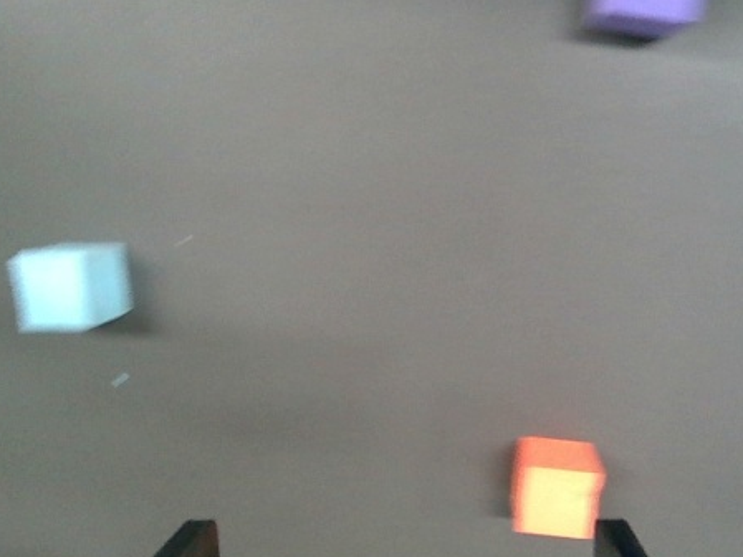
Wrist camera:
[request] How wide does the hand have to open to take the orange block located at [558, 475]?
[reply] About 7 cm.
